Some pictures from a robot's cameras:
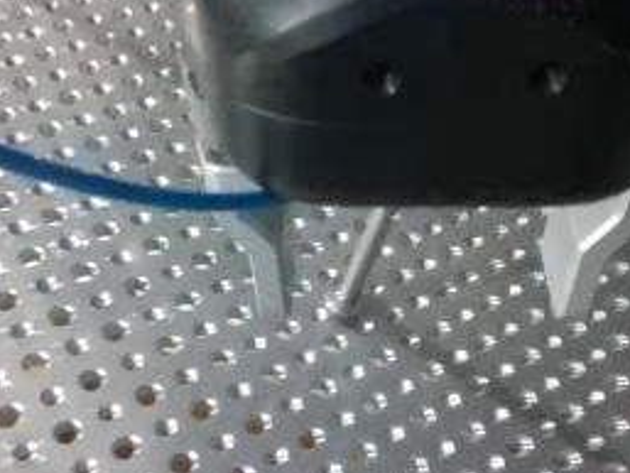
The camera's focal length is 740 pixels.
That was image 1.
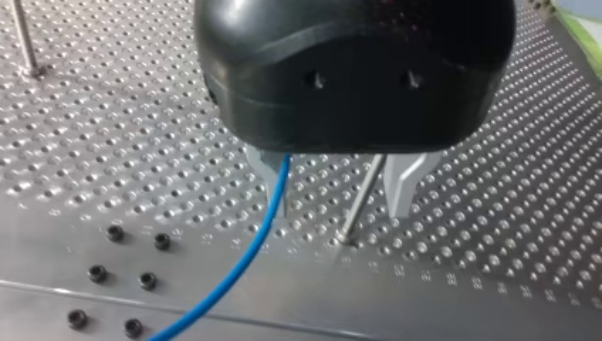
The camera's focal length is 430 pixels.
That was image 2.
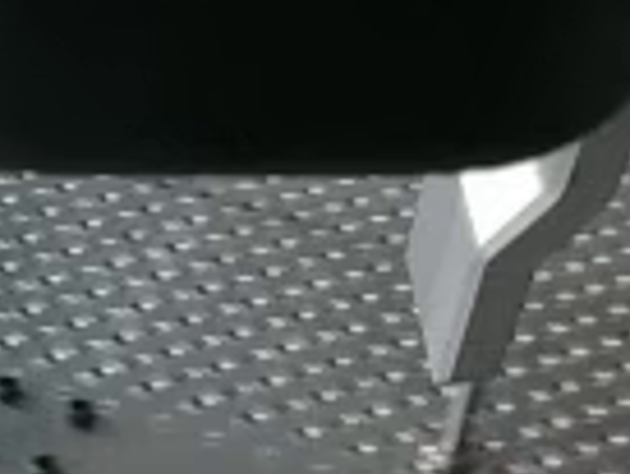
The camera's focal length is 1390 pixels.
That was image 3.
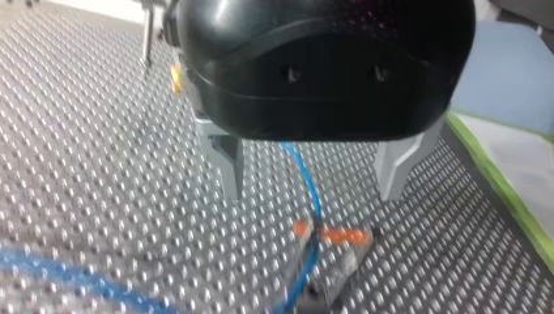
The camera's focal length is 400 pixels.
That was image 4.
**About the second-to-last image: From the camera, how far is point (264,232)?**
596 mm

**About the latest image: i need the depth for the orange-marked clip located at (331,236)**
419 mm

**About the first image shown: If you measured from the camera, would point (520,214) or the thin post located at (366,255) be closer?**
the thin post located at (366,255)

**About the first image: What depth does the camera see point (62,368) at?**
269 mm

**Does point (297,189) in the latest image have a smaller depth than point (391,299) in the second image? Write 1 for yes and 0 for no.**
0

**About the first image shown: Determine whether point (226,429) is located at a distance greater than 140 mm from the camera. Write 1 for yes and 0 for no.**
1

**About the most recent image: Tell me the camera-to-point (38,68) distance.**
514 mm

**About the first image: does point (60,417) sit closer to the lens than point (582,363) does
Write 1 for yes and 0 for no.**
1

